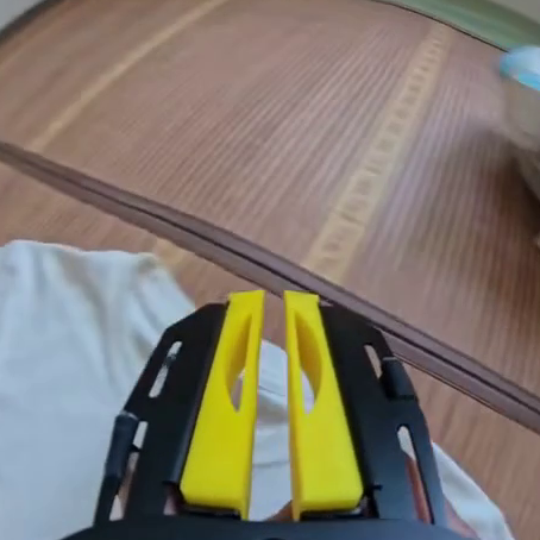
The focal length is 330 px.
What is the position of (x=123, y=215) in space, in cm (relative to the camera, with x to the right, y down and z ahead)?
(-17.8, -6.8, 38.4)

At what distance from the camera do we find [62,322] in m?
0.310

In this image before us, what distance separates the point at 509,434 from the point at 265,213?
34.6 cm

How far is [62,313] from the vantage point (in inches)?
12.39

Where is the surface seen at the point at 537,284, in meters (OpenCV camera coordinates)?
(0.322, 0.010, 0.328)

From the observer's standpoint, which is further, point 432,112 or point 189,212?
point 432,112

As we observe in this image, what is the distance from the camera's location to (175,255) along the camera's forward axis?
1.148 feet

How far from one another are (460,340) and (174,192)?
1.186 ft

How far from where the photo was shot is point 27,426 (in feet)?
0.867

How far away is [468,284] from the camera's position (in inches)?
12.91

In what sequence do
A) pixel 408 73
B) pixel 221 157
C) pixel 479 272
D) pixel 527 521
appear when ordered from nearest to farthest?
pixel 527 521 < pixel 479 272 < pixel 221 157 < pixel 408 73

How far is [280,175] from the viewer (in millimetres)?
395

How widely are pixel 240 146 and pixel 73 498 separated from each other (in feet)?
1.447

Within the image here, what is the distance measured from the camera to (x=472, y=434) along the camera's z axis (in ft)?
0.834

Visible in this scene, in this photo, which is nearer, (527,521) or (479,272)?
(527,521)

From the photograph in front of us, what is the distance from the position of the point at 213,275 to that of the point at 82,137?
1.159ft

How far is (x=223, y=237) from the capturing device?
35.7cm

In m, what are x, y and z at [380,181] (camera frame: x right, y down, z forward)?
(0.133, -0.110, 0.390)

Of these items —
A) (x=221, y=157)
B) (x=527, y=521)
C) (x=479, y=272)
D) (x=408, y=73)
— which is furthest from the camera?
(x=408, y=73)

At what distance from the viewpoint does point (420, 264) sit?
13.32 inches

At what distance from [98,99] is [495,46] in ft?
2.861

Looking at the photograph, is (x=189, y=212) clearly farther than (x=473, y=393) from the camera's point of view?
Yes

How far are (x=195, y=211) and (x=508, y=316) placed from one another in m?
0.371
